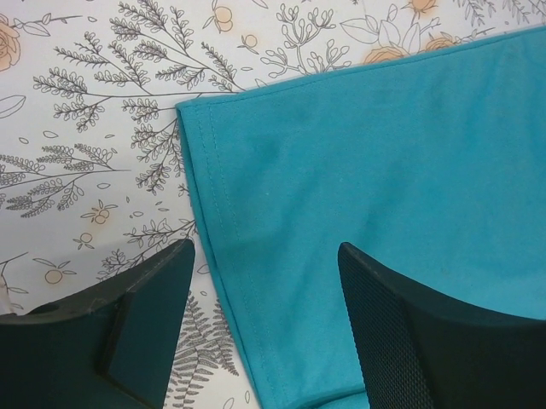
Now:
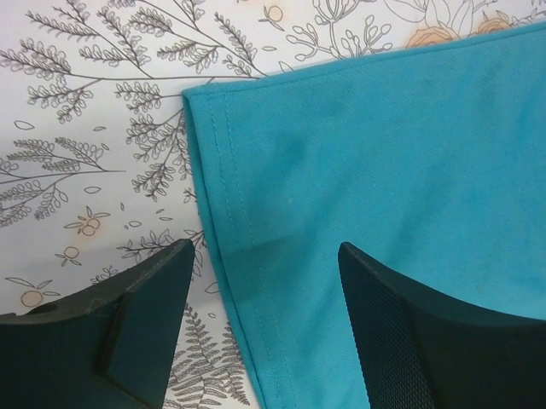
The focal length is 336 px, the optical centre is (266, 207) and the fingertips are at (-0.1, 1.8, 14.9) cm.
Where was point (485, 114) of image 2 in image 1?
[436, 118]
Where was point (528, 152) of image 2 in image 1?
[478, 149]
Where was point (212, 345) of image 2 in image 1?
[204, 320]
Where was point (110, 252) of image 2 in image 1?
[118, 238]
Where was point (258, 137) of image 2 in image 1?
[238, 140]
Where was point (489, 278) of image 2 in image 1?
[452, 262]
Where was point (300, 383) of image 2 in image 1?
[283, 355]
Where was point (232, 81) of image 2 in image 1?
[216, 95]
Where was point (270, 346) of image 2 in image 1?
[254, 322]
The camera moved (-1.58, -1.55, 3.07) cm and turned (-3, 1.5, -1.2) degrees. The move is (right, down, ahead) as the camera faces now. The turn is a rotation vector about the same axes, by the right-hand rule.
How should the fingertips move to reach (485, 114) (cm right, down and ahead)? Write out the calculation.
In image 1: (436, 118)
Lens distortion: small
Without the rotation = (436, 118) rotated by (3, -1.5, 1.2) degrees = (430, 104)
Disparity in x = 430 - 485 = -55 px
Pixels from centre = 430 - 266 = 164 px
Depth = (focal length × move right - pixels from centre × move ahead) / disparity = (336 × (-1.58) - 164 × 3.07) / (-55) = (-530.88 - 503.48) / (-55) = -1034.36 / (-55) = 18.8 cm
Right of the camera ≈ 12.5 cm
Down from the camera ≈ -5.3 cm
Offset = (right, down, depth) - fingertips = (12.5, -5.3, 18.8) - (-0.1, 1.8, 14.9) = (12.6, -7.1, 3.9) cm
Between the fingers? no
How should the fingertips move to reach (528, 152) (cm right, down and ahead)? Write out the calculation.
In image 1: (478, 149)
Lens distortion: small
Without the rotation = (478, 149) rotated by (3, -1.5, 1.2) degrees = (469, 136)
Disparity in x = 469 - 528 = -59 px
Pixels from centre = 469 - 266 = 203 px
Depth = (focal length × move right - pixels from centre × move ahead) / disparity = (336 × (-1.58) - 203 × 3.07) / (-59) = (-530.88 - 623.21) / (-59) = -1154.09 / (-59) = 19.6 cm
Right of the camera ≈ 15.6 cm
Down from the camera ≈ -3.3 cm
Offset = (right, down, depth) - fingertips = (15.6, -3.3, 19.6) - (-0.1, 1.8, 14.9) = (15.7, -5.1, 4.7) cm
Between the fingers? no
